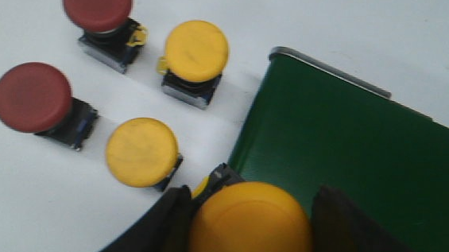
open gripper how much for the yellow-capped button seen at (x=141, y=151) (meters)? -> 0.037
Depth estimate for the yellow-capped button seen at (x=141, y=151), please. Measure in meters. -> 0.211
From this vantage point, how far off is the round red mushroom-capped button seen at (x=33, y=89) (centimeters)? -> 20.7
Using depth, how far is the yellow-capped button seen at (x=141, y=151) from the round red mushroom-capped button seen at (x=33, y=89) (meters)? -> 0.065
